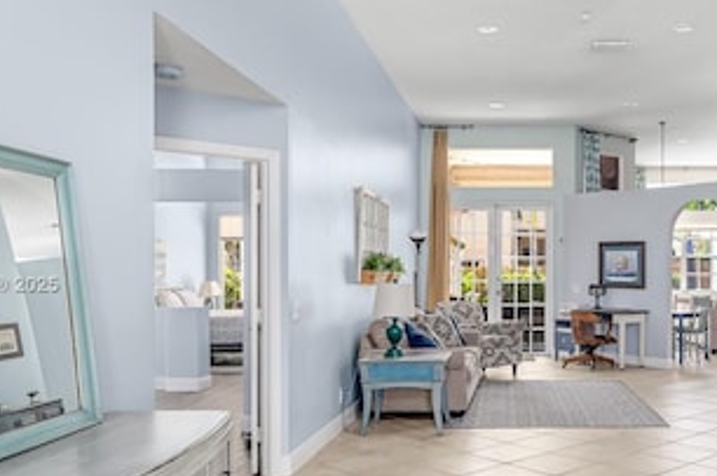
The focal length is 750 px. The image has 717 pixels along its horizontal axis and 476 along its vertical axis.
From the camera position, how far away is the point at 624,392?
769 cm

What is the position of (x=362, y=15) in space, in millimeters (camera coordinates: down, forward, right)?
(-1822, 6410, 70)

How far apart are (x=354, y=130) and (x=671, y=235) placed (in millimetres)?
5396

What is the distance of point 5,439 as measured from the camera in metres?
2.08

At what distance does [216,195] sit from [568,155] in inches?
193

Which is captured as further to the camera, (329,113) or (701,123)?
(701,123)

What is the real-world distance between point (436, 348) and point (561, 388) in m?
2.23

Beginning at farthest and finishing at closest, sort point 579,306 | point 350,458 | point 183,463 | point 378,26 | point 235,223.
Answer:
point 235,223
point 579,306
point 378,26
point 350,458
point 183,463

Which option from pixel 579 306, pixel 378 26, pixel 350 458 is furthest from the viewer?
pixel 579 306

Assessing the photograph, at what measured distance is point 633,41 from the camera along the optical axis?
6592 mm

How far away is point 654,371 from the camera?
9.29 metres

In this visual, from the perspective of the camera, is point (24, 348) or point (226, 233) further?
point (226, 233)

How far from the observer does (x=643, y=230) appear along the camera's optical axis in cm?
1010

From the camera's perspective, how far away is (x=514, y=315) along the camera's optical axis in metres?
11.1

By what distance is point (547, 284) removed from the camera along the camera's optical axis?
10.9 metres

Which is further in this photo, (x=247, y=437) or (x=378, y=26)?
(x=378, y=26)

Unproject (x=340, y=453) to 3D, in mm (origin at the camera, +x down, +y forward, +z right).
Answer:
(1572, 5490, -109)

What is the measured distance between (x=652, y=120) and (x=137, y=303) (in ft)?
29.0

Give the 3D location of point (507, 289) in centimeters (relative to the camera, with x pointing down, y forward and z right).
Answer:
(78, 1107, 225)

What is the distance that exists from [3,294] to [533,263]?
9516 millimetres

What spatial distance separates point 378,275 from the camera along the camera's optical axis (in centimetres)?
699

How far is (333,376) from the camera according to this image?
20.0 ft

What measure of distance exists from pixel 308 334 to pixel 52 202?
3.07 meters
